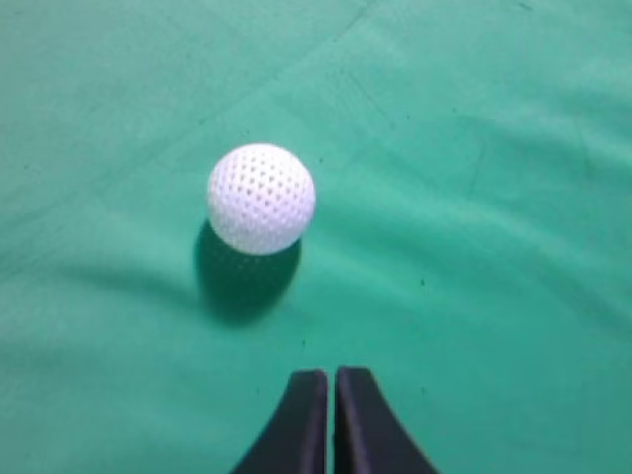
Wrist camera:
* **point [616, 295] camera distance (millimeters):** 271
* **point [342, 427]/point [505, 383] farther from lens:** point [505, 383]
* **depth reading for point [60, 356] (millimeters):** 246
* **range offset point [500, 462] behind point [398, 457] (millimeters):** 168
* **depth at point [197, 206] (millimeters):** 261
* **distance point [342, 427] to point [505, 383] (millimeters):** 179
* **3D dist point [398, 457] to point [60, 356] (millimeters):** 192
